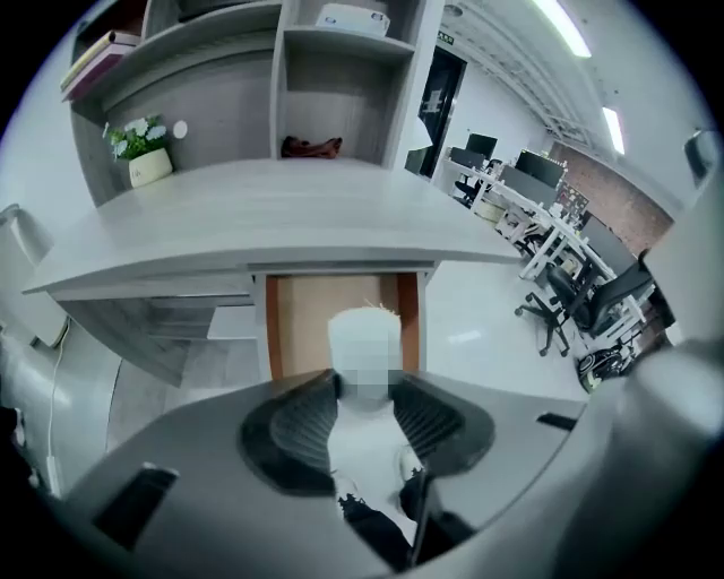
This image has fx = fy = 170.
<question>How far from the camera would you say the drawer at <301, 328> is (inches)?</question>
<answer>8.5 inches.</answer>
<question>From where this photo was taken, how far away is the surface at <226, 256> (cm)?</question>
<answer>9.4 centimetres.</answer>
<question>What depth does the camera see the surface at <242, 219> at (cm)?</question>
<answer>11.6 centimetres.</answer>
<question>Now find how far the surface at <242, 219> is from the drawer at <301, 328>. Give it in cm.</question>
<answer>14.8 centimetres.</answer>
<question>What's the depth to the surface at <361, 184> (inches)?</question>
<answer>8.3 inches.</answer>
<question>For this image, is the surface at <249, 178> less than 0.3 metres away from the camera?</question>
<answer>Yes.</answer>
